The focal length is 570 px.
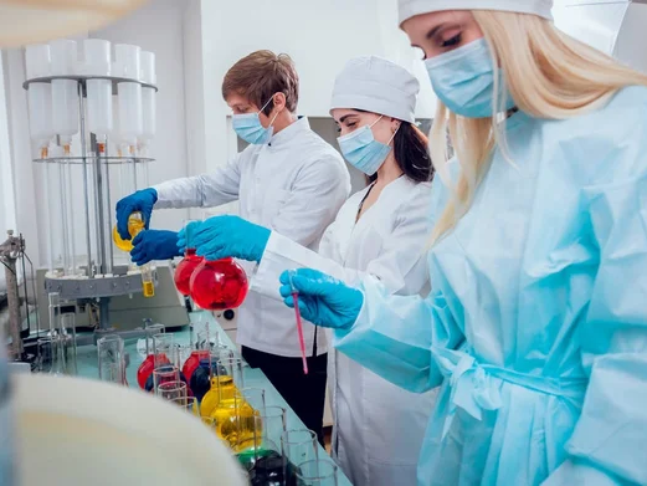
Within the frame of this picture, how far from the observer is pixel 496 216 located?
0.92 meters

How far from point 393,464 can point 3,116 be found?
6.19ft

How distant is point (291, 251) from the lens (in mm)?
1479

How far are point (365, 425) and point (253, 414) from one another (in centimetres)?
54

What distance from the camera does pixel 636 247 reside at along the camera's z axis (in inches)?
28.1

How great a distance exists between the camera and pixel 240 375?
48.4 inches

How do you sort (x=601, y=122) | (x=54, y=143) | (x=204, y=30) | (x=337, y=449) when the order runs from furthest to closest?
1. (x=204, y=30)
2. (x=54, y=143)
3. (x=337, y=449)
4. (x=601, y=122)

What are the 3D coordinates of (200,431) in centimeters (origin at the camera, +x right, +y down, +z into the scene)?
(-5, 8, 25)

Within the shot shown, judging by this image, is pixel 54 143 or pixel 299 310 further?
pixel 54 143

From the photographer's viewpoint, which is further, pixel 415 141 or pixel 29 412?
pixel 415 141

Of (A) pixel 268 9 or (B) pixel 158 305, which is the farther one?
(A) pixel 268 9

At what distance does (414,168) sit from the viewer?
158 centimetres

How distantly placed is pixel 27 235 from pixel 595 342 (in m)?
3.02

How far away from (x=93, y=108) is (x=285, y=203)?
0.67m

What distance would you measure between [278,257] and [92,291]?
66cm

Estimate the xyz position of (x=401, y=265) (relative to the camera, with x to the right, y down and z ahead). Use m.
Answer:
(0.20, 0.06, 1.42)

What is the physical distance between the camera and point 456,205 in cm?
107

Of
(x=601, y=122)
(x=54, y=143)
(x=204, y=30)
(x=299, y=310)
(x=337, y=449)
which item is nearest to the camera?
(x=601, y=122)

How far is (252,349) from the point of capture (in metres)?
2.09

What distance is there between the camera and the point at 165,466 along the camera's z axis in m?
0.24

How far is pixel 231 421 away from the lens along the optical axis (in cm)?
102

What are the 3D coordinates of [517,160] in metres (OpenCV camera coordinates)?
(0.32, -0.13, 0.93)

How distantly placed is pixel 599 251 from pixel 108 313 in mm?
1618
